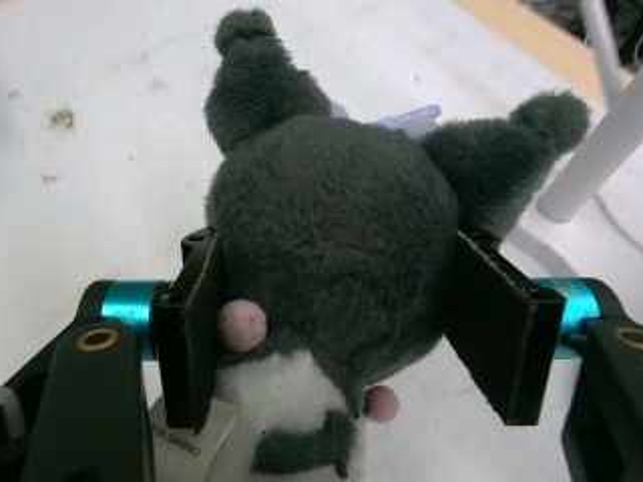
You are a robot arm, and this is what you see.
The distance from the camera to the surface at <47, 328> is 0.219 m.
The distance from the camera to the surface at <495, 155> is 0.087 m.
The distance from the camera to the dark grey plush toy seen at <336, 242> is 0.070 m.
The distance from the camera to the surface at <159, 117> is 0.304 m.
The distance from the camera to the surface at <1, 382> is 0.204 m.
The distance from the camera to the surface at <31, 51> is 0.339 m.
